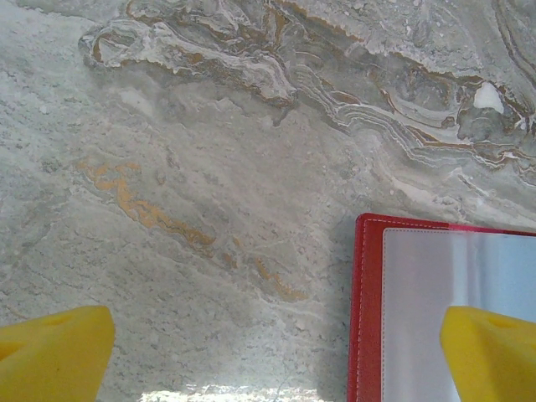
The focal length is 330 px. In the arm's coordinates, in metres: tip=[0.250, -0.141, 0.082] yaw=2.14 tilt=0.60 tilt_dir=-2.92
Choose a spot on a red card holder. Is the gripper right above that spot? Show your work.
Red card holder: at (365, 322)
Going straight down, the gripper lands at: (244, 289)
Error right in the picture ≈ 0.056 m
Error up in the picture ≈ -0.016 m
Picture right, in the arm's axes = (cos(yaw), sin(yaw)) = (cos(2.14), sin(2.14)) = (-0.539, 0.842)
Picture up, in the arm's axes = (-sin(yaw), cos(yaw)) = (-0.842, -0.539)
Move = error right * picture right + error up * picture up = 0.056 * (-0.539, 0.842) + (-0.016) * (-0.842, -0.539) = (-0.017, 0.056) m
New position = tip + move = (0.250, -0.141) + (-0.017, 0.056) = (0.233, -0.085) m
Distance to move = sqrt((-0.017)^2 + 0.056^2) = 0.059 m
Lined up (within 0.02 m)? 0.059 >= 0.02, so no
